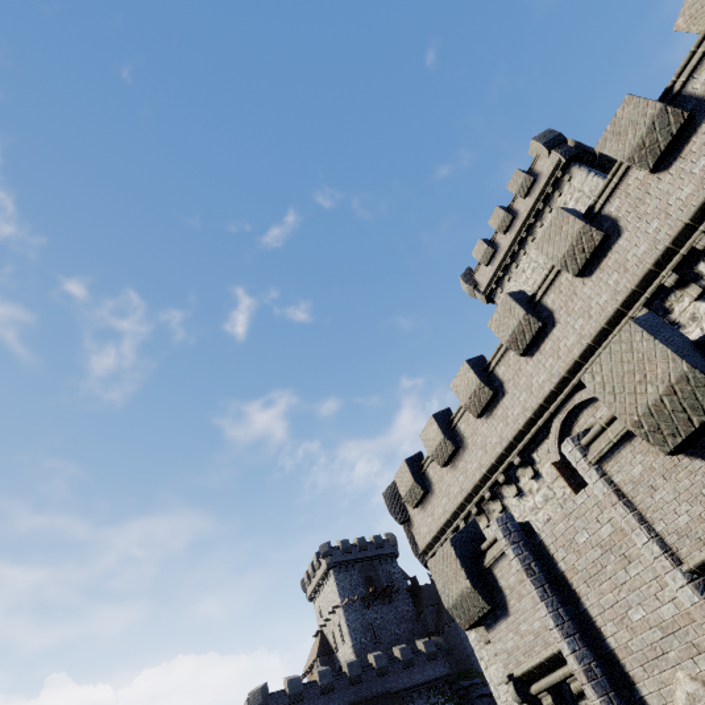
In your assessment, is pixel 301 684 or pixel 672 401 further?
pixel 301 684

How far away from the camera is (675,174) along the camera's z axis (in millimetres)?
10310

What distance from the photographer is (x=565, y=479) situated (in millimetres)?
12052

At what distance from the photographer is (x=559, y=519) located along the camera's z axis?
890 cm

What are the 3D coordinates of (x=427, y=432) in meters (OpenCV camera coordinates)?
(3.26, 3.46, 17.75)

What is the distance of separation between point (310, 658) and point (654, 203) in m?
62.9

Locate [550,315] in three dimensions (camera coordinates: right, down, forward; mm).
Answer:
(6297, -1144, 13245)

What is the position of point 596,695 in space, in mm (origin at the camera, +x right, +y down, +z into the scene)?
(4489, 6282, 7302)

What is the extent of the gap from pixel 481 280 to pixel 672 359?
87.2 ft

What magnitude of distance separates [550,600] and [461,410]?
8.64 metres

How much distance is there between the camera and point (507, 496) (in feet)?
48.0

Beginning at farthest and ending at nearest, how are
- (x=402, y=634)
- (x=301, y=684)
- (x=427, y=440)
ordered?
(x=402, y=634), (x=301, y=684), (x=427, y=440)

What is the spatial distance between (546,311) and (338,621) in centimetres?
5163

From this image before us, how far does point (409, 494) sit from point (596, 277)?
1182 centimetres

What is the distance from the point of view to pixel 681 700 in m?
6.45

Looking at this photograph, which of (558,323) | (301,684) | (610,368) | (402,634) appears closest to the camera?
(610,368)

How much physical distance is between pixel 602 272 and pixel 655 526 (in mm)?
7441

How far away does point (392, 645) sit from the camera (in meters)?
48.7

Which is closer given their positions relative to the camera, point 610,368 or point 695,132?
point 610,368

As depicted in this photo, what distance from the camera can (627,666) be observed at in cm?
735

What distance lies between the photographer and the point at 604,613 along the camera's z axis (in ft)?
25.7

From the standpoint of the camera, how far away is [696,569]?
619 centimetres

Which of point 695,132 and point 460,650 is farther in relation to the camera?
point 460,650
